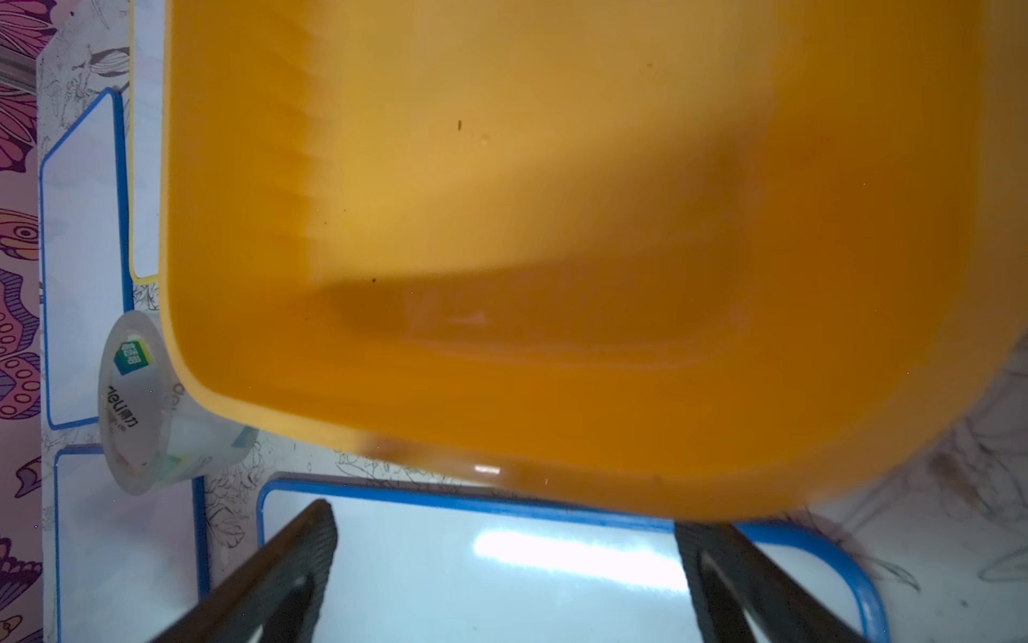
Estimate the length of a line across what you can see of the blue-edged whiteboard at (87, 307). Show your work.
Actual size ≈ 30.9 cm
Edge pixels: (81, 116), (91, 422)
Apparent size = √((91 - 81)² + (422 - 116)²) = 306 px
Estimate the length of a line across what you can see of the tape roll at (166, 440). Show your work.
Actual size ≈ 10.2 cm
Edge pixels: (102, 358), (202, 475)
Apparent size = √((202 - 102)² + (475 - 358)²) = 154 px
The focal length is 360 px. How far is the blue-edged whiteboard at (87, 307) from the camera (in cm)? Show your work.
Distance = focal length × actual size / apparent size = 360 × 30.9 / 306 = 36.4 cm
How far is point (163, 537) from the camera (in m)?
0.29
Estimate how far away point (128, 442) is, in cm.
23.6
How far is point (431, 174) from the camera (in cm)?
17.7
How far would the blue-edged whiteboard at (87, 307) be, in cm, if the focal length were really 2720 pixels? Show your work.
Distance = focal length × actual size / apparent size = 2720 × 30.9 / 306 = 274.7 cm
